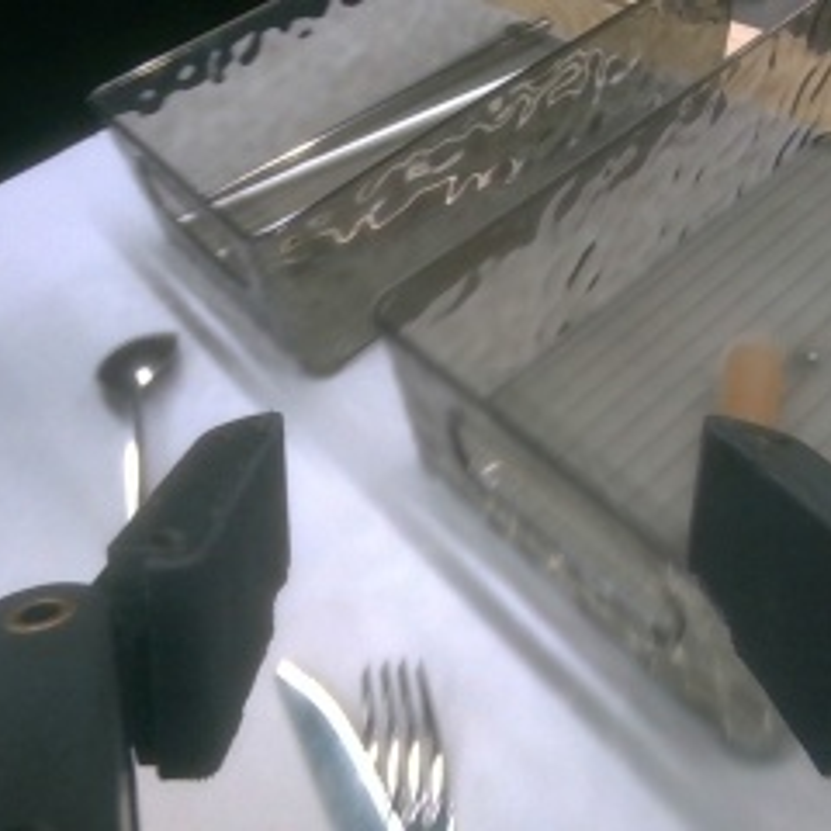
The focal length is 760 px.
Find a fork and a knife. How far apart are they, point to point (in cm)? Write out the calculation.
Fork: at (399, 721), depth ≈ 22.4 cm
Knife: at (354, 794), depth ≈ 21.4 cm
Gap across the image ≈ 2.1 cm
Depth gap = 22.4 - 21.4 = 1.0 cm
Total distance = sqrt(gap across the image^2 + depth gap^2) = sqrt(2.1^2 + 1.0^2) = 2.3 cm
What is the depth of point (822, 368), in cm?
27.4
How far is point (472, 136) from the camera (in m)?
0.286
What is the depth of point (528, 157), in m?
0.312
